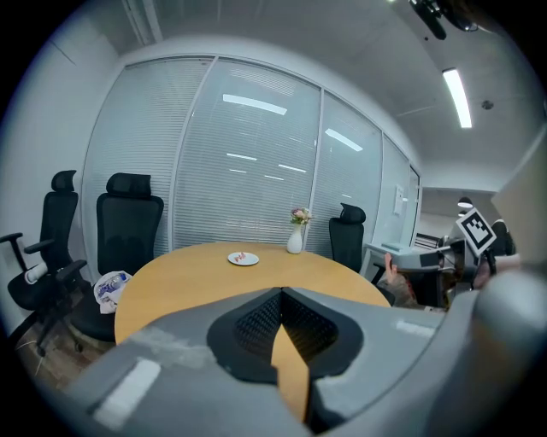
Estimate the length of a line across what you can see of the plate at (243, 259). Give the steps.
True size ≈ 15.2 cm
Edge pixels: (227, 259), (258, 259)
Size in the image = 258 − 227 = 31 px
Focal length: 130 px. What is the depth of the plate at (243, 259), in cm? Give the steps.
Distance = focal length × true size / size in the image = 130 × 15.2 / 31 = 63.7 cm
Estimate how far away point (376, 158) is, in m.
1.310
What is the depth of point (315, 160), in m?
1.045
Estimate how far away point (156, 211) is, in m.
0.665
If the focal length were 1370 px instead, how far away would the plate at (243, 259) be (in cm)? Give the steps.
Distance = focal length × true size / size in the image = 1370 × 15.2 / 31 = 671.7 cm
